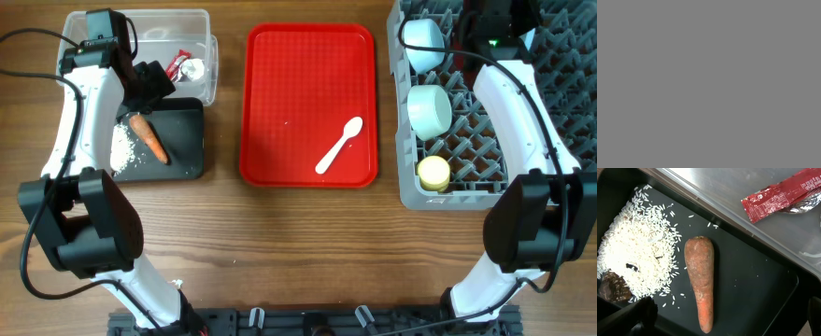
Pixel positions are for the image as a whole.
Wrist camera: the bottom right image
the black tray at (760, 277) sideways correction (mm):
40 to the right
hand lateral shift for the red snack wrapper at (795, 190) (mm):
71 to the right
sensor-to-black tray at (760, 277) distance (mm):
213
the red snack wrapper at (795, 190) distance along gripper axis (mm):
115
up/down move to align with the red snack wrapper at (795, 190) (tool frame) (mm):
54 up
